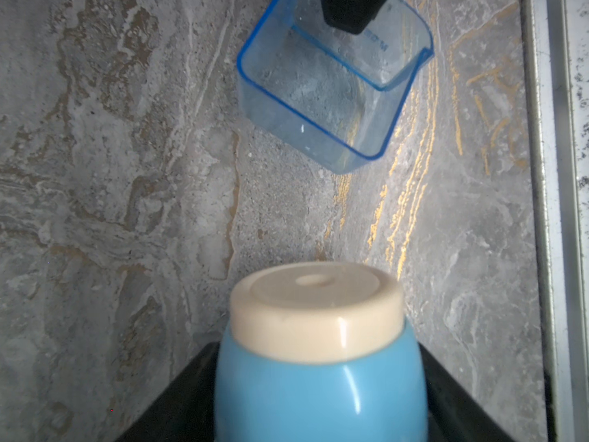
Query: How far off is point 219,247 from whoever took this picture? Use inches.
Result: 5.4 in
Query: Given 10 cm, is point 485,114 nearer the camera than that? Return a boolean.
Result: false
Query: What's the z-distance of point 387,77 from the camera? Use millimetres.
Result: 130 mm
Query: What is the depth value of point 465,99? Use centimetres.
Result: 13.1 cm
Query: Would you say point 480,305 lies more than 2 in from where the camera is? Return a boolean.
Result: true
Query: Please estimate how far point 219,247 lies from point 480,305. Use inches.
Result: 5.4 in
